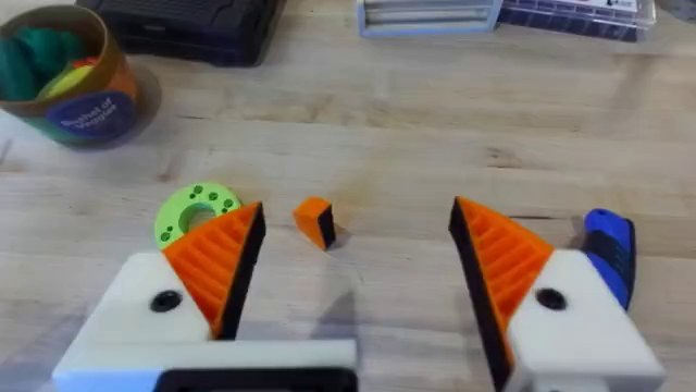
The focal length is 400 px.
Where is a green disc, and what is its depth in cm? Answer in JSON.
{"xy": [209, 197], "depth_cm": 42.1}
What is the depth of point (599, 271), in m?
0.359
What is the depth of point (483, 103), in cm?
48.6
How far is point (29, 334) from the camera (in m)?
0.382
